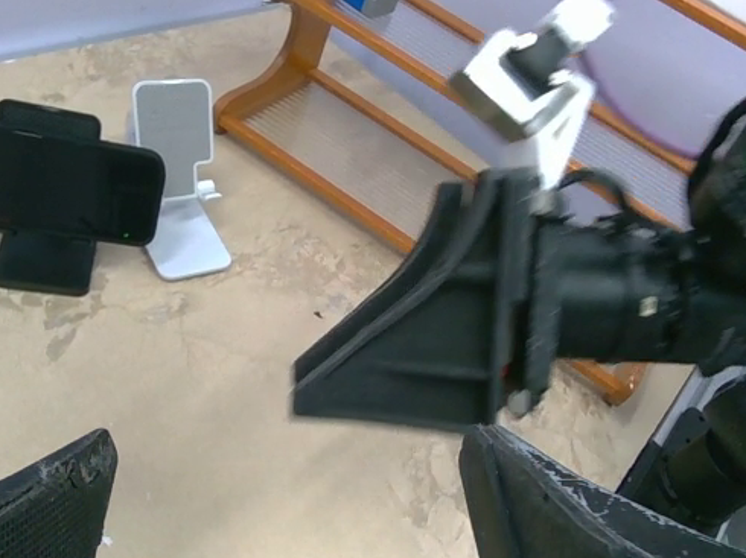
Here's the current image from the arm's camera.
The move from the phone located at <23, 181> to the white stand located at <171, 120> in camera left/right, up/down and forward/back is 0.09 metres to the right, 0.06 metres up and 0.06 metres forward.
Seen from the camera, the offset of the white stand located at <171, 120> from the black stand located at <41, 260> is 0.10 metres to the right, 0.11 metres up and 0.01 metres forward.
